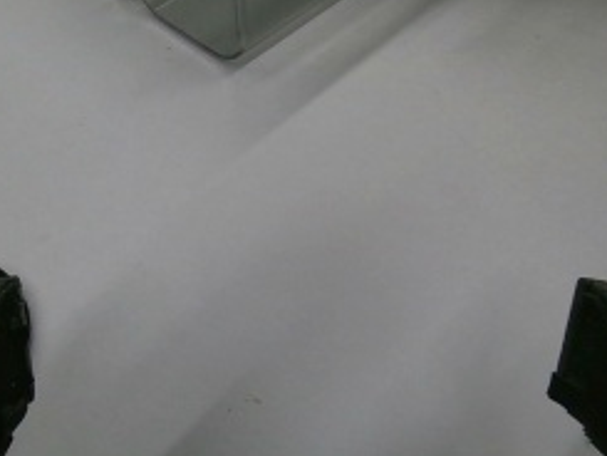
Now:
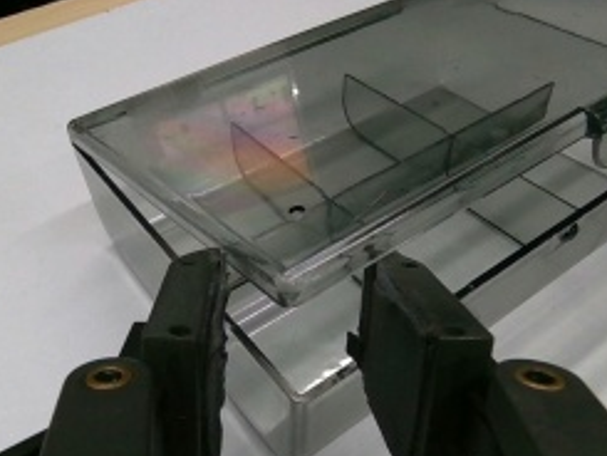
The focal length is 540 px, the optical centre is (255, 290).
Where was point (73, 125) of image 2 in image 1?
out of view
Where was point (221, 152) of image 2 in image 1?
out of view
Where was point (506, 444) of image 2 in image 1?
on the gripper
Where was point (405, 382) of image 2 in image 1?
on the gripper
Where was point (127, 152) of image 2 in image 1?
out of view
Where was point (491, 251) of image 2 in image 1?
out of view
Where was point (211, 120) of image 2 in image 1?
out of view
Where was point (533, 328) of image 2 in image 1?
out of view
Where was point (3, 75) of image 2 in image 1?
out of view
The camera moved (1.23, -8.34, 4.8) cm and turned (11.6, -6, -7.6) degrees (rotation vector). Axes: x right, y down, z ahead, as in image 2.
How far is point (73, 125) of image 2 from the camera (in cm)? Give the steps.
Match in image 1: out of view, so can't triangulate
Depth ≈ 17.3 cm
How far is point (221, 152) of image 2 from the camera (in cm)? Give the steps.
Match in image 1: out of view, so can't triangulate
Depth ≈ 20.9 cm
